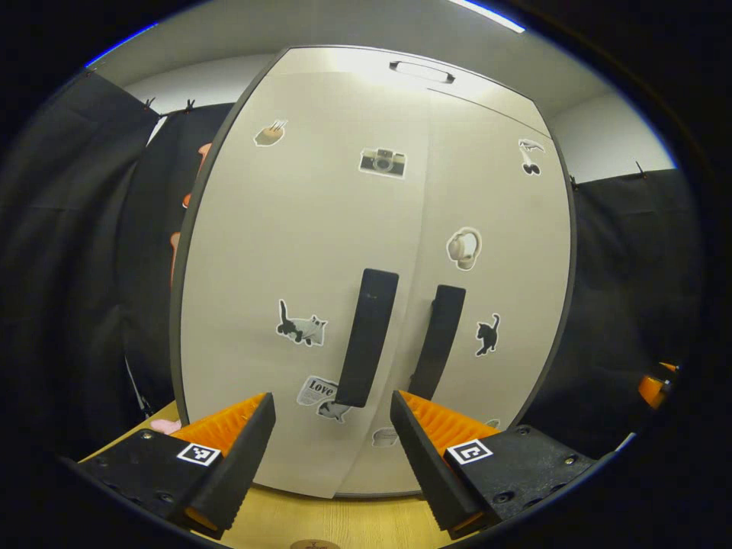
In camera coordinates, the cabinet seen at 374,259 has a depth of 0.218 m.
Of point 510,314 and point 201,133, the more distant from the viewpoint is point 201,133.
In camera coordinates, point 222,309 has a depth of 0.199 m.
From where the picture was taken, point 232,435 is about 0.075 m away.
The distance between the lens and point 325,143 is 0.208 m.
From the lens, point 435,233 is about 0.225 m away.
The distance between the lens and point 250,252 is 0.202 m.
